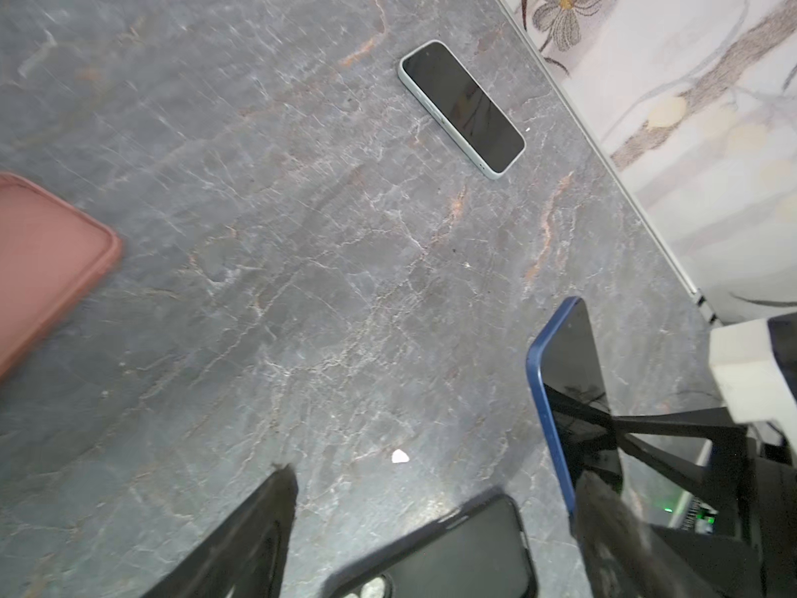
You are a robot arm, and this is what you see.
In the gripper frame, the dark phone at pixel (433,67)'s up/down displacement from the approach line is 131 mm up.
Along the tool axis, the dark phone at pixel (433,67) sits beyond the tool tip by 357 mm.
